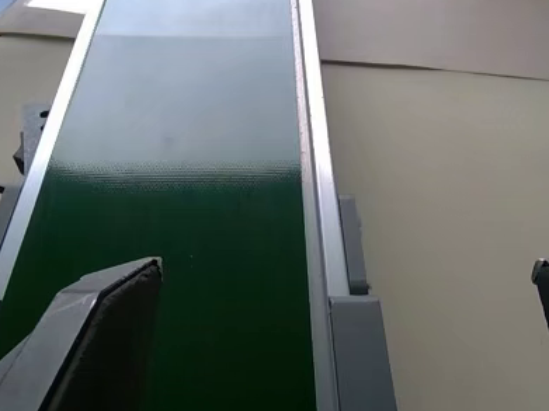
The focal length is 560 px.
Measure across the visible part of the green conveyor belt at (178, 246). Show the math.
True span ≈ 8.1 cm
Opposite edges: (17, 257), (303, 239)
Span in pixels = √((303 - 17)² + (257 - 239)²) = 287 px
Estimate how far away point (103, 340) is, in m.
0.07
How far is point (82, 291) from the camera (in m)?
0.08
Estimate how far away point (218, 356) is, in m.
0.14
